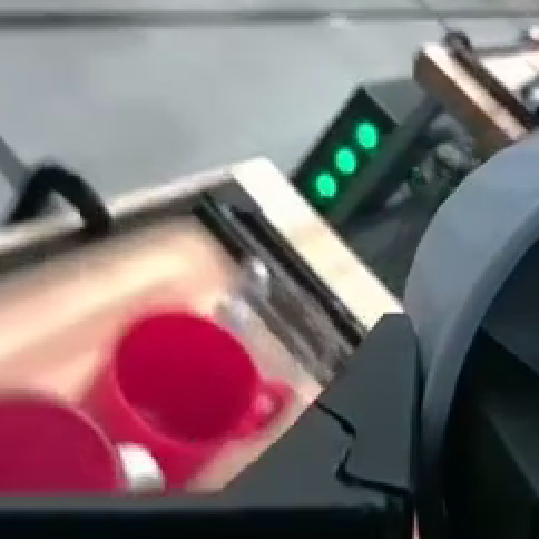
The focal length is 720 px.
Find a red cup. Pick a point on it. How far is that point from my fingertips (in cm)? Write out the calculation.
Where the fingertips would meet: at (436, 353), depth: about 11.0 cm
Red cup: at (179, 397), depth: about 42.4 cm
Forward = object depth - fingertip depth = 42.4 - 11.0 = 31.4 cm
Right of the fingertips: about -12.2 cm
Down from the fingertips: about 8.1 cm
Total distance = sqrt(forward^2 + right^2 + down^2) = sqrt(31.4^2 + (-12.2)^2 + 8.1^2) = 34.6 cm
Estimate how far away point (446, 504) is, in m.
0.085
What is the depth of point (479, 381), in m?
0.080
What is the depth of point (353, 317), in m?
0.864
